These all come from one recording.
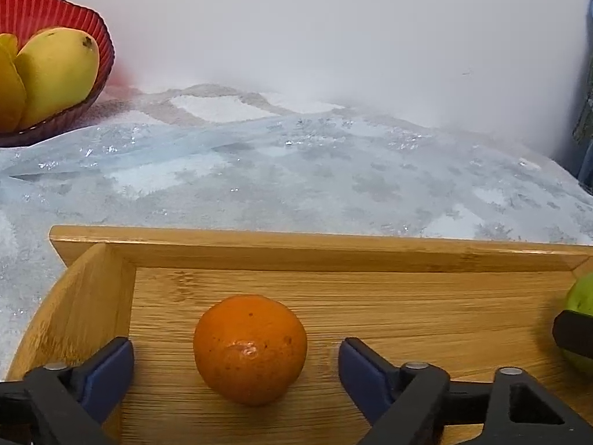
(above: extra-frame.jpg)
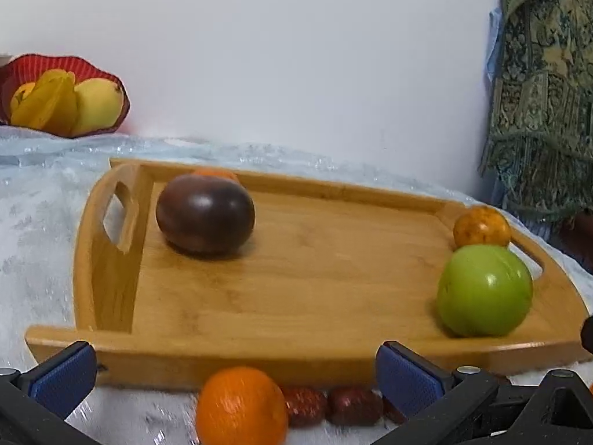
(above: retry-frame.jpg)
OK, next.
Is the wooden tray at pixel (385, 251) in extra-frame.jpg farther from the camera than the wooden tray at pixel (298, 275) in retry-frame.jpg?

No.

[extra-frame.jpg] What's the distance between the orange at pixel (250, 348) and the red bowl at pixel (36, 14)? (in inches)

Approx. 17.1 inches.

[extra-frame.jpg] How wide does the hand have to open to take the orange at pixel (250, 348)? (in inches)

Approx. 1.6 inches.

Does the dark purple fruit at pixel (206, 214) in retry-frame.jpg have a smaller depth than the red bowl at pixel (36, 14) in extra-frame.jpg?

Yes.

